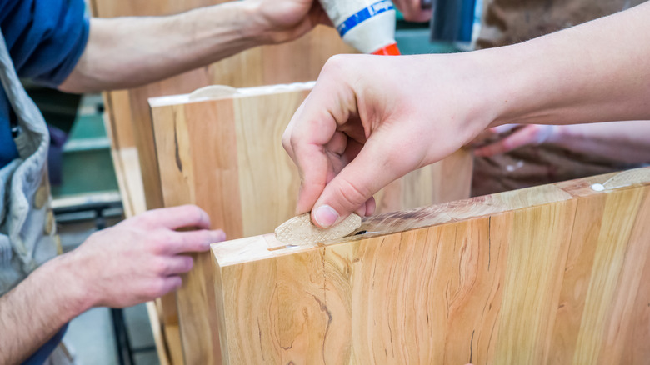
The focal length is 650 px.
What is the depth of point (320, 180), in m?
0.435
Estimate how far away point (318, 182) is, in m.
0.434
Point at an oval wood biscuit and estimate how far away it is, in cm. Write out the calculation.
Pixel: (312, 232)
Endpoints: (275, 234), (360, 226)
Size in the image = sqrt((360 - 275)^2 + (234 - 226)^2) = 85 px
Actual size ≈ 5.5 cm
Distance from the camera = focal length * actual size / size in the image = 650 * 5.5 / 85 = 42.1 cm
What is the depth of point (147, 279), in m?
0.618
